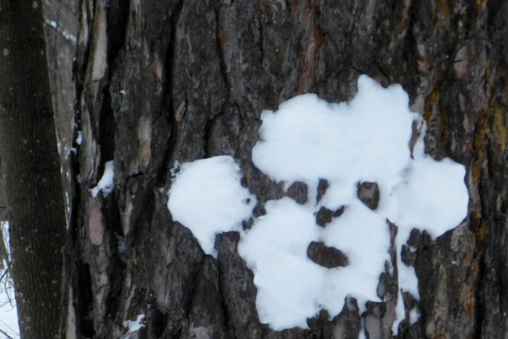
Input: Work out how far the snow face shape is from the camera's viewpoint. Report lengths in inches.
Output: Approximately 33.4 inches
Input: Length of the straight line joining the surface at column 147, row 288 and the snow face shape located at column 343, row 212? Report lengths in inches.
Output: Approximately 8.4 inches
Input: What distance separates the surface at column 464, row 73 from the camera? Report lengths in inches.
Output: Approximately 33.8 inches
